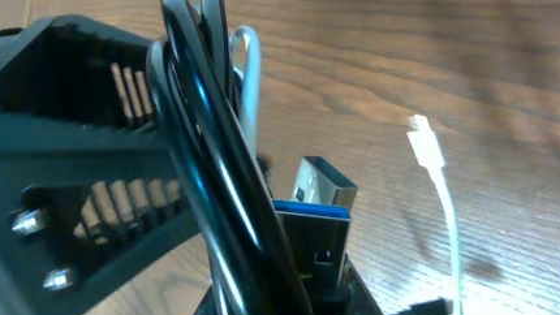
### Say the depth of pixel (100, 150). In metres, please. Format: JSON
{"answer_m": 0.107}

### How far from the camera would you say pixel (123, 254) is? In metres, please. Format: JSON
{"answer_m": 0.125}

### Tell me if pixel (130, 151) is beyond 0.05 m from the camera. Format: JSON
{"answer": true}

